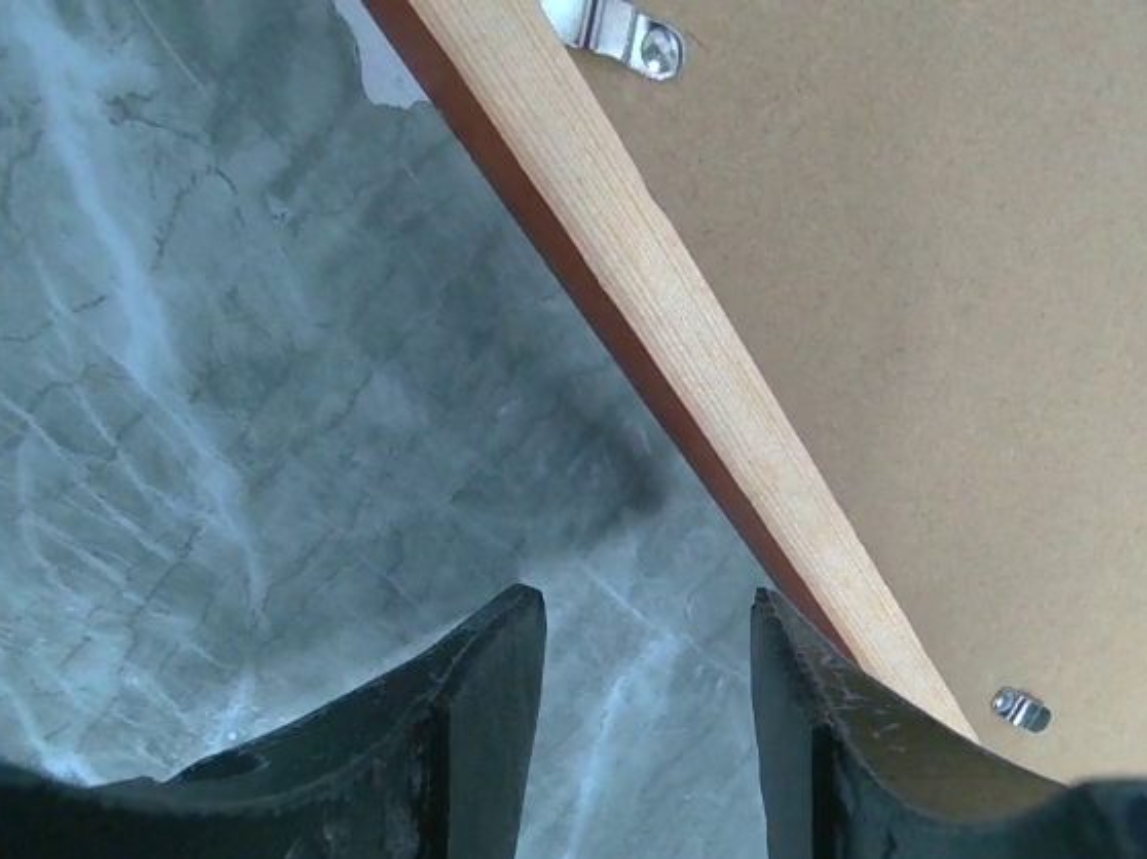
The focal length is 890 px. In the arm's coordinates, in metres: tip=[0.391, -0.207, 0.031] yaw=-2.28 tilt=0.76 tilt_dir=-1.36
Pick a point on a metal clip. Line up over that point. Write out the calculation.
Metal clip: at (636, 46)
Where the gripper would land: (597, 565)
Gap right in the picture: about 0.001 m
Gap up in the picture: about 0.086 m
Picture right, in the arm's axes = (cos(yaw), sin(yaw)) = (cos(-2.28), sin(-2.28)) = (-0.651, -0.759)
Picture up, in the arm's axes = (-sin(yaw), cos(yaw)) = (0.759, -0.651)
Move = gap right * picture right + gap up * picture up = 0.001 * (-0.651, -0.759) + 0.086 * (0.759, -0.651) = (0.065, -0.057) m
Goal = tip + move = (0.391, -0.207) + (0.065, -0.057) = (0.456, -0.264) m
Distance to move = sqrt(0.065^2 + (-0.057)^2) = 0.086 m
Already lined up (within 0.02 m)? 0.086 >= 0.02, so no
